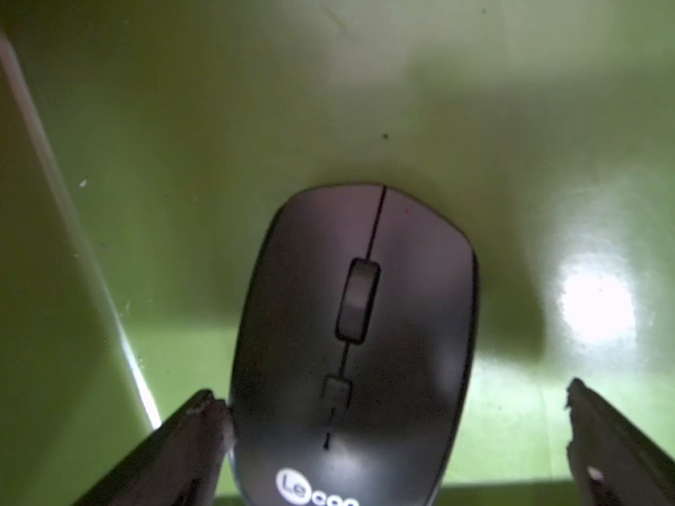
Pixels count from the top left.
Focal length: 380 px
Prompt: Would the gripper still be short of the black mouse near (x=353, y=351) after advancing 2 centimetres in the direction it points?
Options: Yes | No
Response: No

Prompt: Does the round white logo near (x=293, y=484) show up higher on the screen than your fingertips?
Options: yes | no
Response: no

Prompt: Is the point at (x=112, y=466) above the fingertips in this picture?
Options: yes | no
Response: no

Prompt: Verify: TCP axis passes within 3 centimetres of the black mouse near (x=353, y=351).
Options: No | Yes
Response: Yes

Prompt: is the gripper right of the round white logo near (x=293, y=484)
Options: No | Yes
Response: Yes

